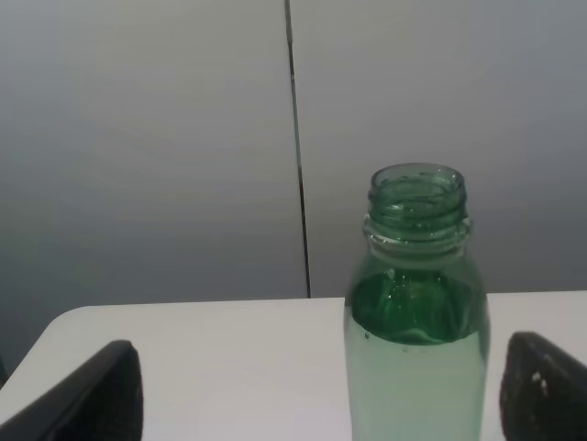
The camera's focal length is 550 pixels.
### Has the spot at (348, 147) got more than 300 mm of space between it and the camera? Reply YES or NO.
YES

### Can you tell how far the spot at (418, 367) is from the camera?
242 mm

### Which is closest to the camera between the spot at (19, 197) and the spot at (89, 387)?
the spot at (89, 387)

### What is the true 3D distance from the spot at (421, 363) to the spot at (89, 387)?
178 mm

